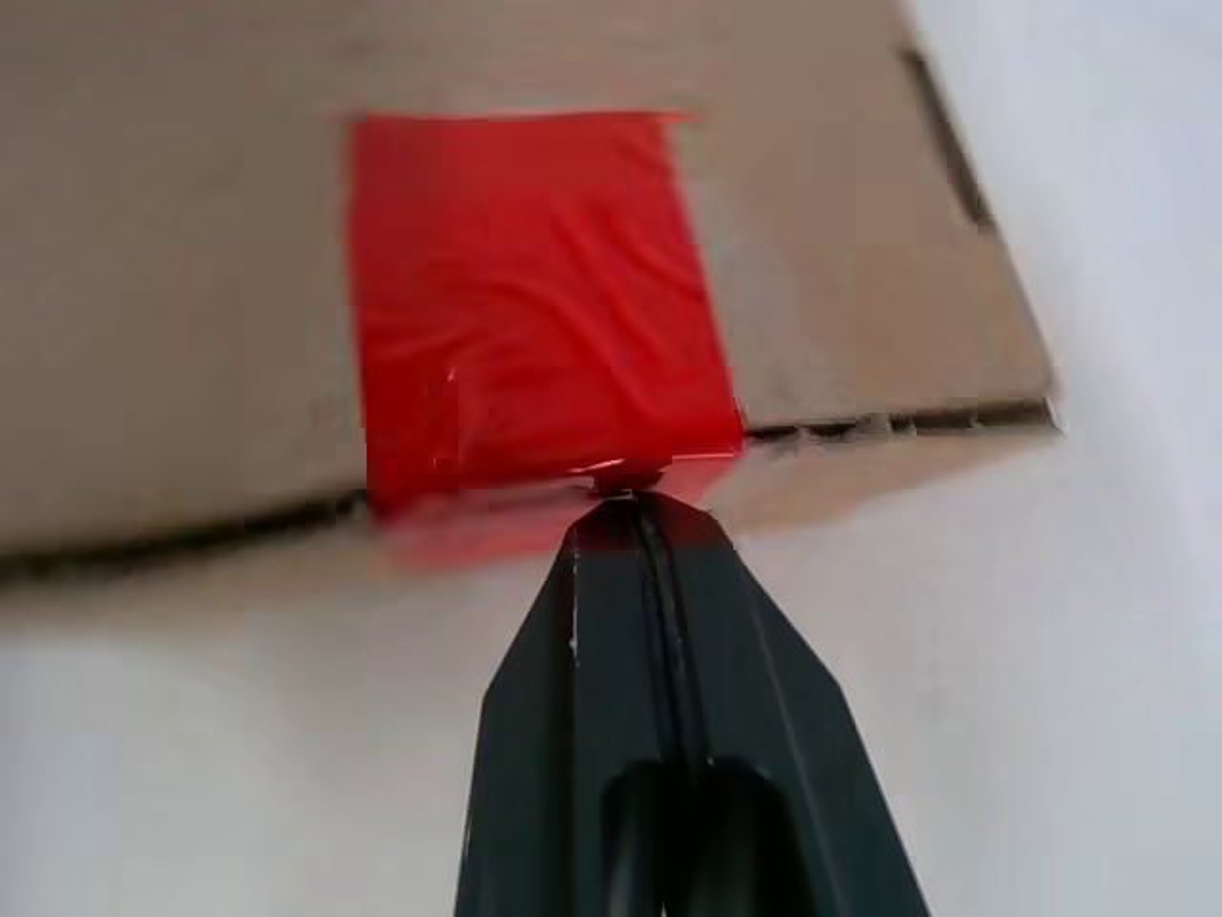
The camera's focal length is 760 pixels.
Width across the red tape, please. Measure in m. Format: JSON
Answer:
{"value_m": 0.042}
